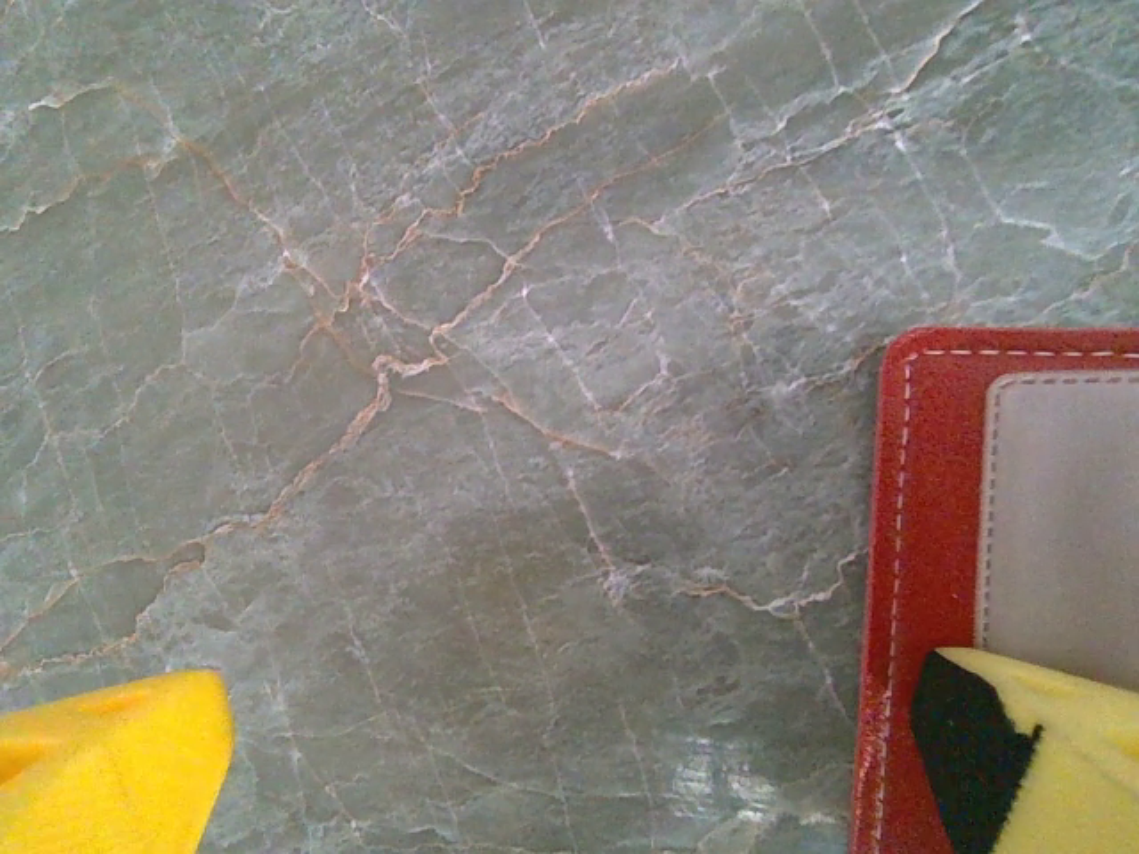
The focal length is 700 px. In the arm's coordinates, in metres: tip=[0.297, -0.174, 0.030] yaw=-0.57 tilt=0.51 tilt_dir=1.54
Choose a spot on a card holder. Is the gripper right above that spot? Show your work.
Card holder: pixel (908, 588)
Where the gripper would land: (604, 642)
Gap right in the picture ≈ 0.045 m
Gap up in the picture ≈ 0.012 m
Picture right, in the arm's axes = (cos(yaw), sin(yaw)) = (cos(-0.57), sin(-0.57)) = (0.842, -0.540)
Picture up, in the arm's axes = (-sin(yaw), cos(yaw)) = (0.540, 0.842)
Move = gap right * picture right + gap up * picture up = 0.045 * (0.842, -0.540) + 0.012 * (0.540, 0.842) = (0.044, -0.014) m
New position = tip + move = (0.297, -0.174) + (0.044, -0.014) = (0.341, -0.188) m
Length of the move = sqrt(0.044^2 + (-0.014)^2) = 0.046 m
Lined up (within 0.02 m)? 0.046 >= 0.02, so no
